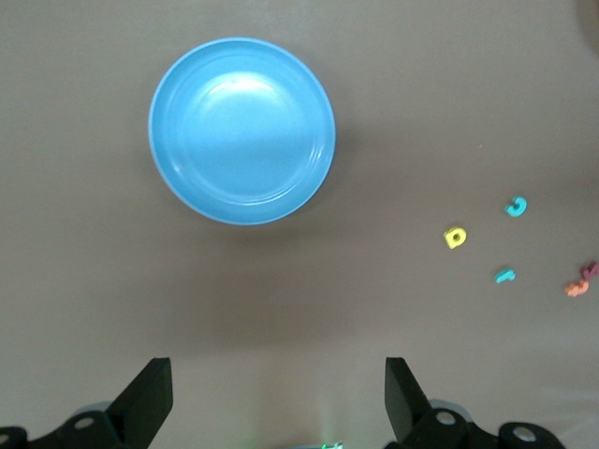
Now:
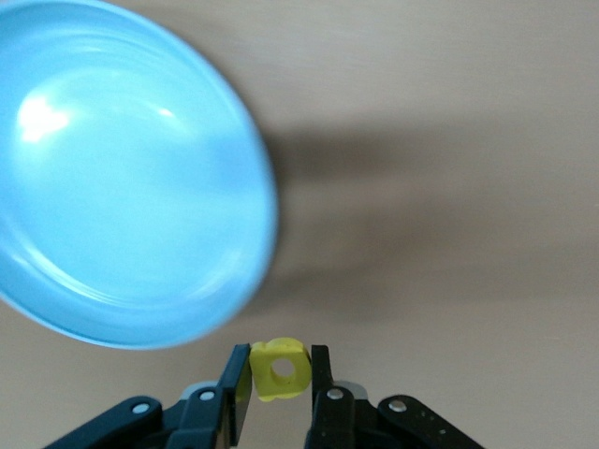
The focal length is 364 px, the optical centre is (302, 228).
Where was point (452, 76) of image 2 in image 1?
[417, 82]
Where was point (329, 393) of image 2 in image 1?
on the gripper
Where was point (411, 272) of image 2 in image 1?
[396, 181]
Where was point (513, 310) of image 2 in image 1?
[444, 200]
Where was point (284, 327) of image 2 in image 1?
[329, 215]
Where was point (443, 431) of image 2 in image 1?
on the gripper
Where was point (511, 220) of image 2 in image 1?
[442, 153]
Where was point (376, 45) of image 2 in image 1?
[384, 67]
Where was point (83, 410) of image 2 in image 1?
[199, 278]
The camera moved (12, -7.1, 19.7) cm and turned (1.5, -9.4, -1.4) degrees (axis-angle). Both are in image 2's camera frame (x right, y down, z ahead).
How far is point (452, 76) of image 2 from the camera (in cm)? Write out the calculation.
Match in image 1: (417, 82)
Lens distortion: small
With the camera's turn undone = (417, 82) rotated by (-1.5, 9.4, 1.4) degrees = (489, 87)
Parallax in x = 489 - 452 = 37 px
Pixels from centre = 489 - 302 = 187 px
Depth = (focal length * move right - pixels from centre * move ahead) / parallax = (364 * 12 - 187 * 19.7) / 37 = (4368 - 3683.9) / 37 = 684.1 / 37 = 18.5 cm
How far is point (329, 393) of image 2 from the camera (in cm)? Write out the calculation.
Match in image 1: it moves with the camera, so can't triangulate
Depth by eye ≈ 11.7 cm
